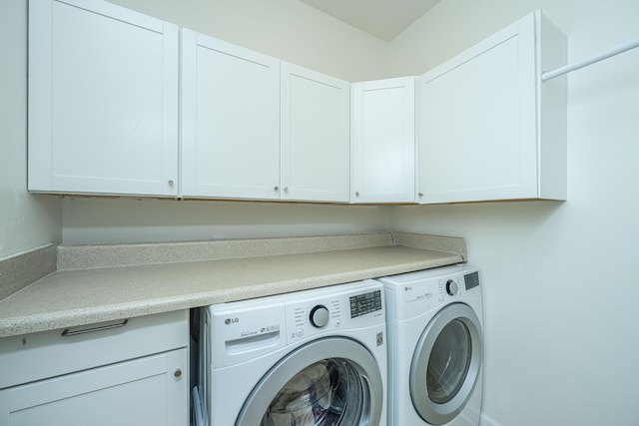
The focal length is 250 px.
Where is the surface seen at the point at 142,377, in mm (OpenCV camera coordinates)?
(-556, 517, 774)

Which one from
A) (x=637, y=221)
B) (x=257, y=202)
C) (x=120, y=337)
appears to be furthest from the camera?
(x=257, y=202)

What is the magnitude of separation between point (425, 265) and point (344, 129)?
985 mm

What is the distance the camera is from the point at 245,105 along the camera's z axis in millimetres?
1281

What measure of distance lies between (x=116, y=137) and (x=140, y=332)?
0.79 m

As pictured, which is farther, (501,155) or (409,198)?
(409,198)

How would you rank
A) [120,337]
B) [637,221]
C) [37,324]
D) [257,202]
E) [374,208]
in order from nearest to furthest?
[37,324] → [120,337] → [637,221] → [257,202] → [374,208]

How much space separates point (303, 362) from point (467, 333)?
1088mm

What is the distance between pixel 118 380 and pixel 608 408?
1924mm

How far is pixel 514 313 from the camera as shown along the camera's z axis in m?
1.40

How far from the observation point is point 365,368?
1016mm

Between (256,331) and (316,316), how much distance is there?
0.22 metres

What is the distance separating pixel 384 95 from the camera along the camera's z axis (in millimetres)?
1628

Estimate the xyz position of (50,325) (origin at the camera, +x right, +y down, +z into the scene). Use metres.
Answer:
(-0.71, 0.30, 0.65)

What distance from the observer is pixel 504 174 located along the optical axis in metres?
1.17

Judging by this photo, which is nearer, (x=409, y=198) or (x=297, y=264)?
(x=297, y=264)

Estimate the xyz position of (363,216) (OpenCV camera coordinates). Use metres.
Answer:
(0.38, 0.03, 2.13)

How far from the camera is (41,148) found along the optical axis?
92 cm

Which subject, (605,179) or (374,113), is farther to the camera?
(374,113)

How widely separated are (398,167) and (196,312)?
141 centimetres

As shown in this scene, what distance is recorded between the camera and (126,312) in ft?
2.41

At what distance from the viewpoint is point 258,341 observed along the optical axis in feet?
2.80

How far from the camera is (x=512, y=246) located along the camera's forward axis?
140 centimetres
